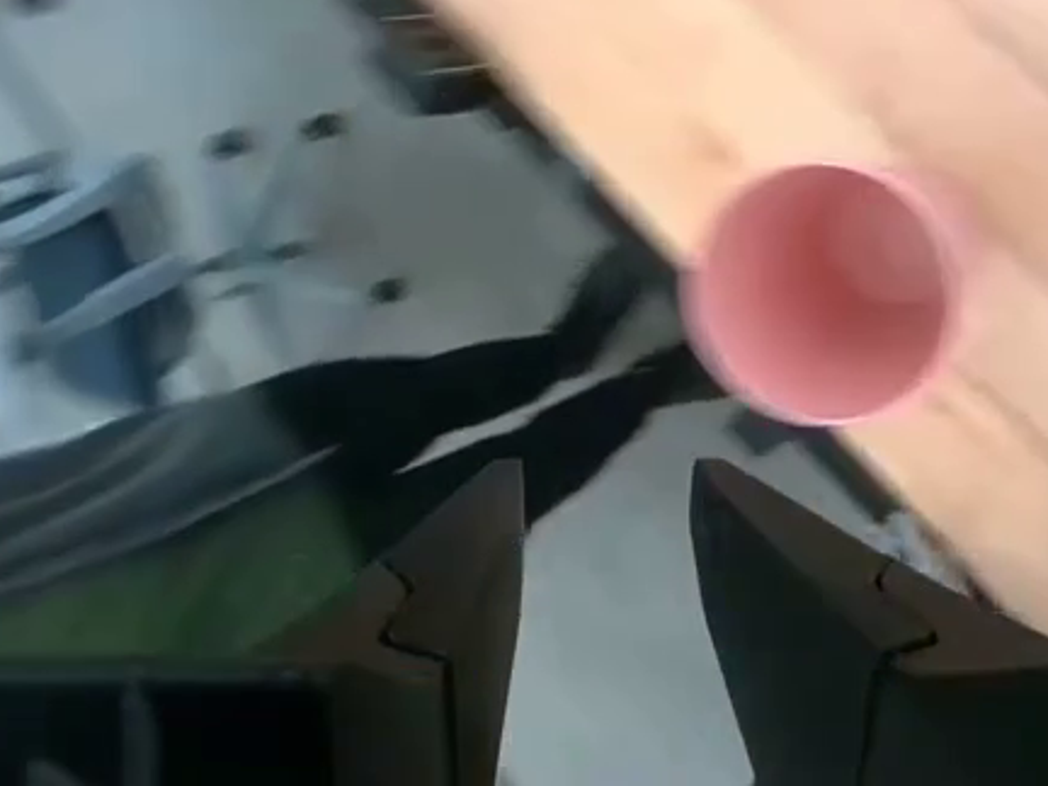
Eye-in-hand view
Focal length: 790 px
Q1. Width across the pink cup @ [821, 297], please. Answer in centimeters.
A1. 7.5

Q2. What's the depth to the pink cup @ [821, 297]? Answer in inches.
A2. 11.9

